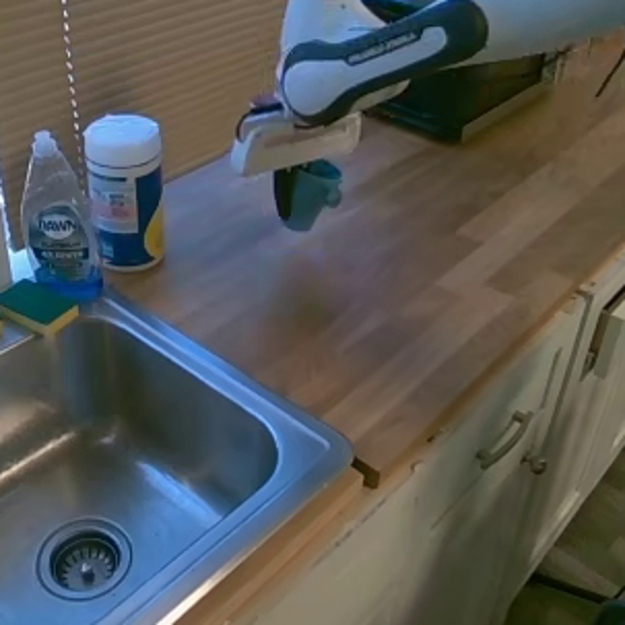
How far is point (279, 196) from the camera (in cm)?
120.1
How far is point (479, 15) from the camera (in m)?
0.813
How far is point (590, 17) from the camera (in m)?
0.762
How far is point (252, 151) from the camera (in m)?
1.101
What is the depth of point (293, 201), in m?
1.206
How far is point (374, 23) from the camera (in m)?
1.003
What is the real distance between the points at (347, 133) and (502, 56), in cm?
35.1
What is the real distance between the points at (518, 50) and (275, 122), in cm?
34.8
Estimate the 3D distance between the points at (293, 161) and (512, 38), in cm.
39.2
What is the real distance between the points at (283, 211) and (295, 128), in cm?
14.6
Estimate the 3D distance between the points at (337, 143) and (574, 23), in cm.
43.6
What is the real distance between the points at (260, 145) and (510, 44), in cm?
36.9
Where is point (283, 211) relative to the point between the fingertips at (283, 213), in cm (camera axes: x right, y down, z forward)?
-0.2, -0.3, -2.0
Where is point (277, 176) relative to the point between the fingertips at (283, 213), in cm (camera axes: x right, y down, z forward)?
-1.4, -5.3, -4.4
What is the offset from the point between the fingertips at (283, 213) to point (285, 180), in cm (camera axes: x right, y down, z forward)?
-0.3, -4.7, -5.3
